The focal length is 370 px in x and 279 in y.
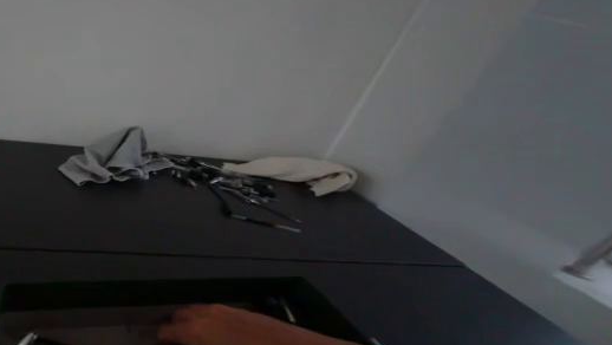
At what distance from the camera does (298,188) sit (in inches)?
34.64

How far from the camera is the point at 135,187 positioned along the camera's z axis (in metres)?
0.61

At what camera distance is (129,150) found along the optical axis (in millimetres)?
657

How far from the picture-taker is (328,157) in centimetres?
106.2

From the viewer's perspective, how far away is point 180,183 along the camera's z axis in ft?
2.24

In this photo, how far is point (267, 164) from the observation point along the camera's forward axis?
3.018 ft

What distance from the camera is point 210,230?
0.59m

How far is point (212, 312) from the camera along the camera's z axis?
285 millimetres

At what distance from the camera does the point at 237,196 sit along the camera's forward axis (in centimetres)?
71.4
